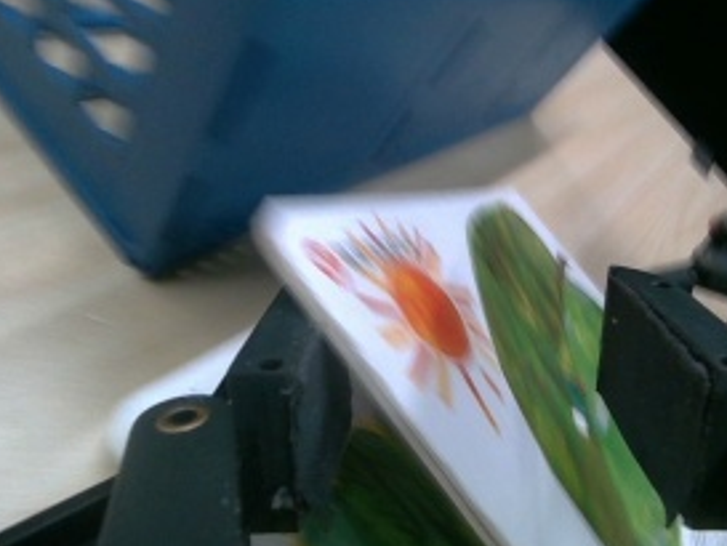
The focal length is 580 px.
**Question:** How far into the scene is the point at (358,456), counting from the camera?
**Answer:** 0.143m

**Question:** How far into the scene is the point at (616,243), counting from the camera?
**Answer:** 0.300m

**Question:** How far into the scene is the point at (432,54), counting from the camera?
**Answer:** 0.157m

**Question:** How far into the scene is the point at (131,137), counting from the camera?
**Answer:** 0.132m

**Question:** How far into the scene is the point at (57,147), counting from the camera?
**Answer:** 0.155m

